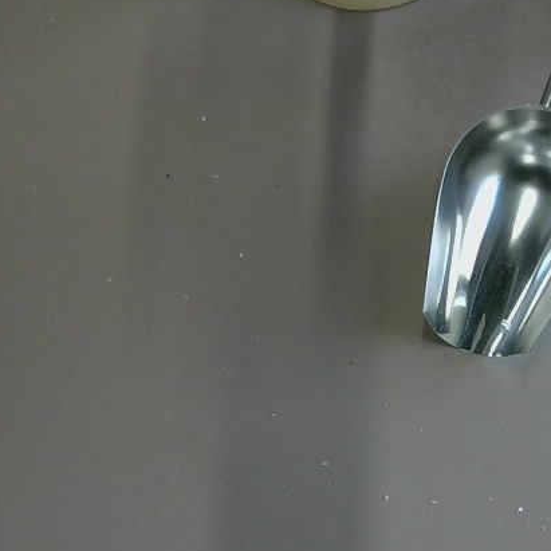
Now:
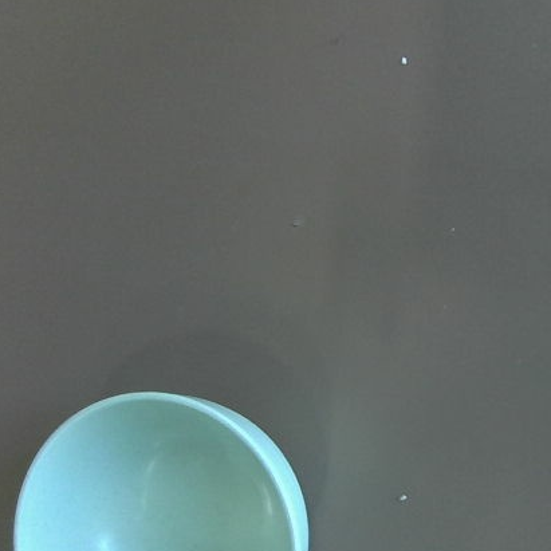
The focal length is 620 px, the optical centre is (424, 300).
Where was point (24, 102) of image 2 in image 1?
out of view
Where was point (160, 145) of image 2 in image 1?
out of view
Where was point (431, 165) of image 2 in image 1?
out of view
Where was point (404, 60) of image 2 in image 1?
out of view
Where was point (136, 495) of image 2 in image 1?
out of view
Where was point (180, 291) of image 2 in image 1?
out of view
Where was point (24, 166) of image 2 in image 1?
out of view
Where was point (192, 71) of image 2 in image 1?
out of view
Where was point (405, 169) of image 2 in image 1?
out of view
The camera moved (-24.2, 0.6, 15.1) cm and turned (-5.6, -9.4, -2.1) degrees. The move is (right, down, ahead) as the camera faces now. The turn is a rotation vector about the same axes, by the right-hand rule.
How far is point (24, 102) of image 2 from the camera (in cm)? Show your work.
Same point in image 1: out of view, so can't triangulate
Estimated depth ~ 31.5 cm
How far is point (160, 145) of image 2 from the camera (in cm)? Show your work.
Same point in image 1: out of view, so can't triangulate
Estimated depth ~ 30.2 cm
